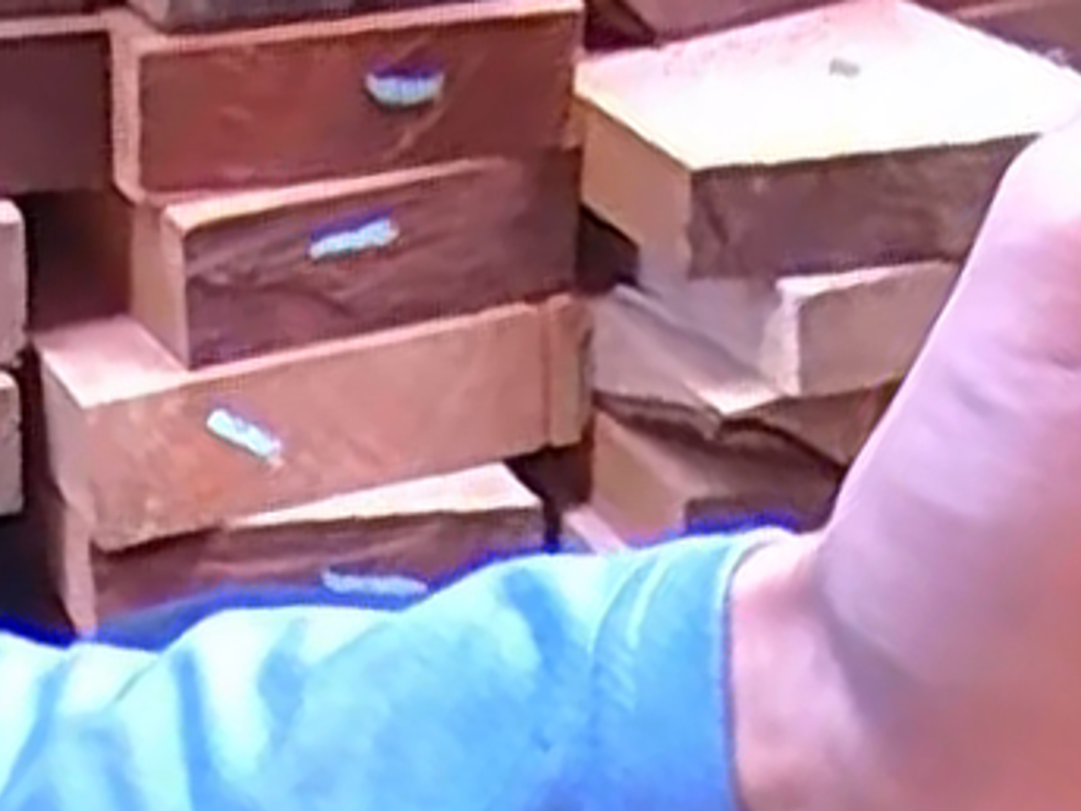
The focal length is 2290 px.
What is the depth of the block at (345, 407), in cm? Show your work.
Endpoints: (46, 435), (585, 411)
Physical size ≈ 14.7 cm
Size in the image = √((585 - 46)² + (435 - 411)²) = 540 px
Depth = focal length · physical size / size in the image = 2290 · 14.7 / 540 = 62.3 cm
